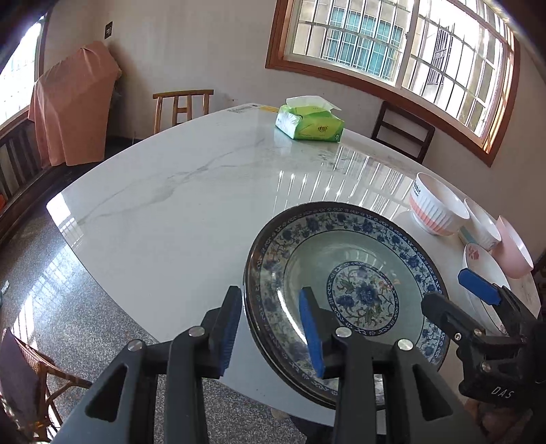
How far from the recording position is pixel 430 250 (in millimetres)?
234

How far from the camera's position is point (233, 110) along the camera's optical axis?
538mm

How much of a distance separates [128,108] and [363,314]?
2291mm

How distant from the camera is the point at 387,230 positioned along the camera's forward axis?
0.663 ft

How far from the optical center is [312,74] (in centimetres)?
88.4

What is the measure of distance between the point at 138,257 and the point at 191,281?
0.198 feet

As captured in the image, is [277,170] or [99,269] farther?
[277,170]

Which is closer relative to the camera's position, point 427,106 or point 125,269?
point 125,269

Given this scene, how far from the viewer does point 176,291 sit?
153mm

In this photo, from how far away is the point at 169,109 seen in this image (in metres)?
1.185

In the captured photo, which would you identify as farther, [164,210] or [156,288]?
[164,210]

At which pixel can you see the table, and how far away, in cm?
[191,191], 24.1 cm

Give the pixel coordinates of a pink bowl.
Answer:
[515,246]

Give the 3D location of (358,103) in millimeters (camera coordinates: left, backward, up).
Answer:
(-485, -898, 726)

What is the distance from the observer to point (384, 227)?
204mm

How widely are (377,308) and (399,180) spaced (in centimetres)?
34.5

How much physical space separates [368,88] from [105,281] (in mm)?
1267

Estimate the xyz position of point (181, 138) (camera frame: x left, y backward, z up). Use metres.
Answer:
(0.173, -0.356, 0.193)

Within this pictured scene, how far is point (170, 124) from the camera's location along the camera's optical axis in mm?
1282
